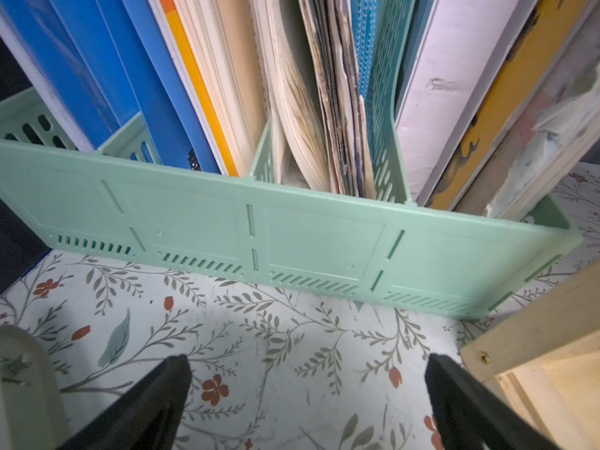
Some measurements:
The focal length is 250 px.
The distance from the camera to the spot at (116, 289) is 0.179 m.
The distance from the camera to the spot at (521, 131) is 0.119 m.
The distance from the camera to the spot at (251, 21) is 0.135 m.
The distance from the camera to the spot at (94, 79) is 0.129 m.
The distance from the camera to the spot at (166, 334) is 0.162 m.
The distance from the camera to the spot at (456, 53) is 0.137 m.
